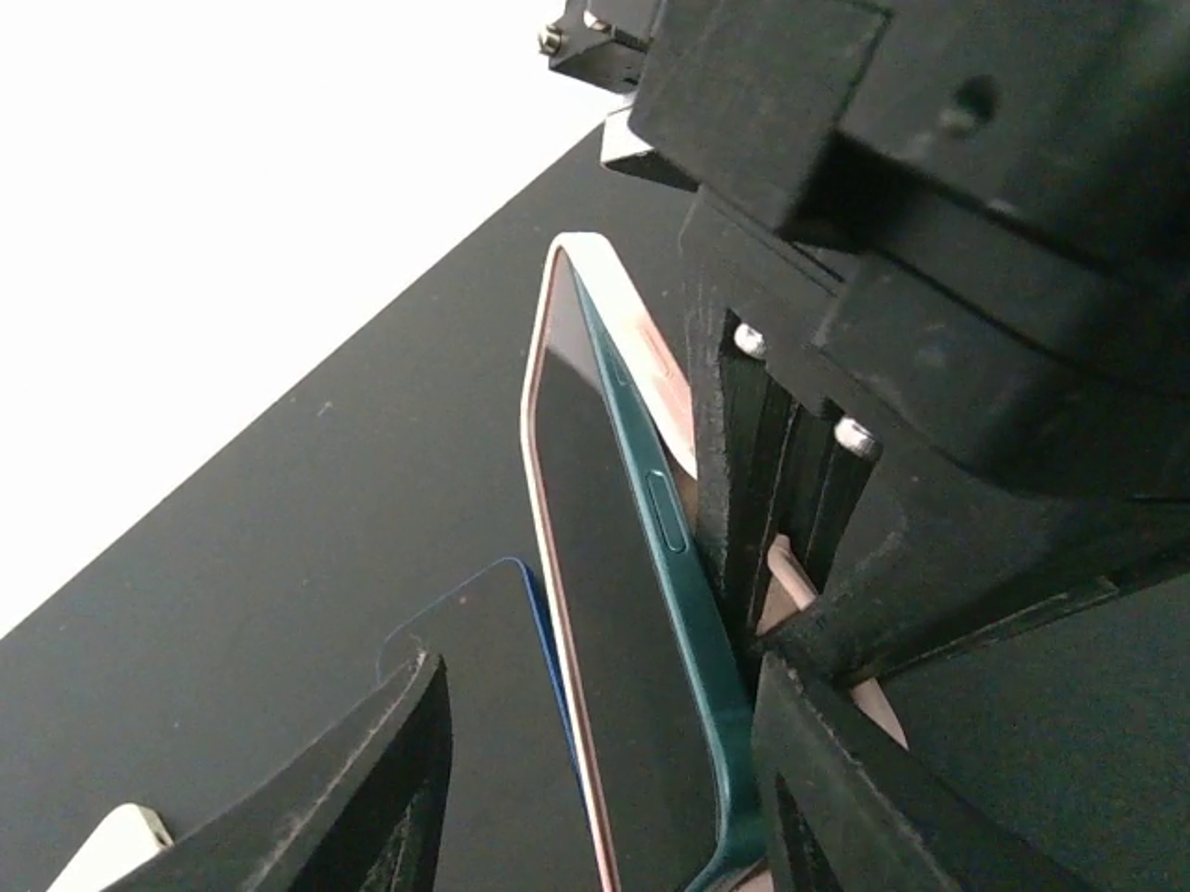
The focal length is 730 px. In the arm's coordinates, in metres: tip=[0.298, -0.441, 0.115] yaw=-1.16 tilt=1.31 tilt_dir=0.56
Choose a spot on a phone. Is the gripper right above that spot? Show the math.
Phone: pixel (659, 707)
Spot straight below the gripper: (682, 775)
Gap right in the image: about -0.004 m
Gap up in the image: about 0.011 m
Image right, in the arm's axes = (cos(yaw), sin(yaw)) = (cos(-1.16), sin(-1.16)) = (0.399, -0.917)
Image up, in the arm's axes = (-sin(yaw), cos(yaw)) = (0.917, 0.399)
Move = gap right * image right + gap up * image up = -0.004 * (0.399, -0.917) + 0.011 * (0.917, 0.399) = (0.008, 0.008) m
Target = tip + move = (0.298, -0.441) + (0.008, 0.008) = (0.306, -0.433) m
Length of the move = sqrt(0.008^2 + 0.008^2) = 0.011 m
Lined up (within 0.02 m)? 0.011 < 0.02, so yes
